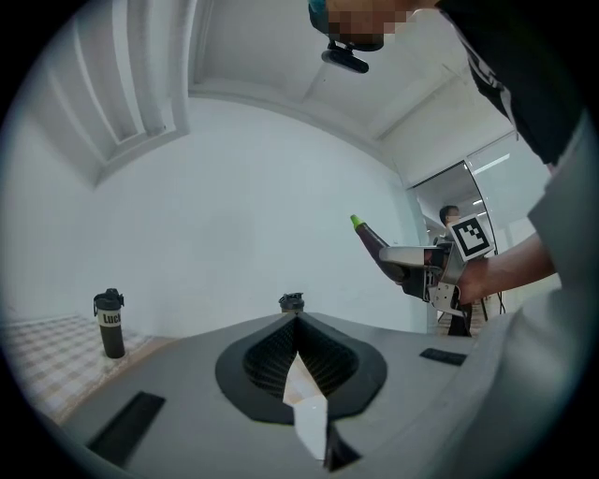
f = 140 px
Question: Say whether the surface at (x=306, y=301) is located less than 90 cm from the camera that shot this.
Answer: yes

Question: Could you tell me how far apart the eggplant at (x=369, y=236) and the surface at (x=352, y=127) really are (centimeters)?
Answer: A string stretched from the eggplant at (x=369, y=236) to the surface at (x=352, y=127) would measure 254.8 cm.

Question: How far off is the surface at (x=208, y=180) from the surface at (x=397, y=129) (centimeters)?
Answer: The Euclidean distance from the surface at (x=397, y=129) to the surface at (x=208, y=180) measures 336.4 cm.

Question: Which sits further from the lens, the eggplant at (x=369, y=236) or the surface at (x=277, y=116)?
Answer: For the surface at (x=277, y=116) versus the eggplant at (x=369, y=236), the deeper object is the surface at (x=277, y=116).

Question: Which is the more distant of the surface at (x=215, y=191) and the surface at (x=352, y=127)?
Answer: Depth comparison of the surface at (x=215, y=191) and the surface at (x=352, y=127): the farther is the surface at (x=352, y=127).

Question: How far back from the lens is the surface at (x=377, y=321) (centimeters)?
Answer: The range from the camera to the surface at (x=377, y=321) is 92.3 cm.

